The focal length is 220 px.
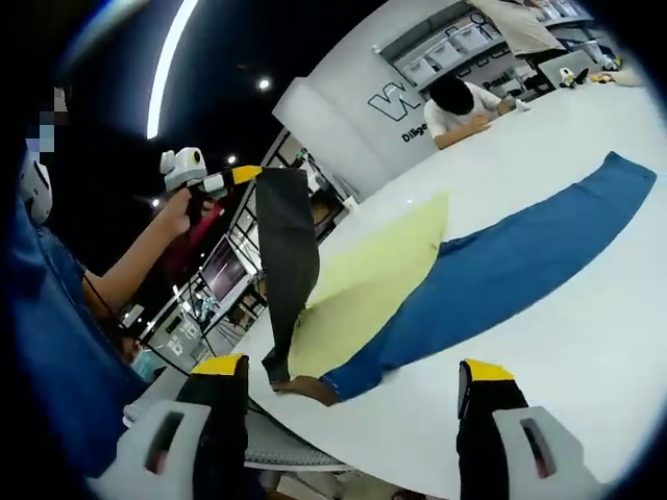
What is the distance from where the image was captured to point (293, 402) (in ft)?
0.783

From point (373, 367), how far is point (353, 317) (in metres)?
0.100

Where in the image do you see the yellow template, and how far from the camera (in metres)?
(371,281), 0.385 metres

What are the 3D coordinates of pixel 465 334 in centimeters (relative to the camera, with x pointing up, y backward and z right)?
(-8.7, -21.9, 13.9)

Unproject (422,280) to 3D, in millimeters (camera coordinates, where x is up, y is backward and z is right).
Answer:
(-32, -330, 120)

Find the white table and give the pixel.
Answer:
(584, 333)

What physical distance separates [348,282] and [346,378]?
7.75 inches

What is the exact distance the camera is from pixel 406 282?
13.53 inches

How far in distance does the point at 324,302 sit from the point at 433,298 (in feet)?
0.631

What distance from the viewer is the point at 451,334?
22.9 centimetres

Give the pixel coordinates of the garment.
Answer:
(288, 267)

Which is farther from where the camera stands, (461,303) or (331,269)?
(331,269)

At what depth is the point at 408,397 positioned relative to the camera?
193 mm

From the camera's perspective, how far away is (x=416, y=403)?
18.3cm

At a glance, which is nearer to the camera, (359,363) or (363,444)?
(363,444)

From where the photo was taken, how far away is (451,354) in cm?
21.1

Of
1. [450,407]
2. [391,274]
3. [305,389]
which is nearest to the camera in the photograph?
[450,407]

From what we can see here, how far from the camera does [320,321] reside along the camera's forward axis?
353mm

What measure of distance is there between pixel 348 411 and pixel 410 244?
32.8 centimetres

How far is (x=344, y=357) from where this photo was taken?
0.897ft
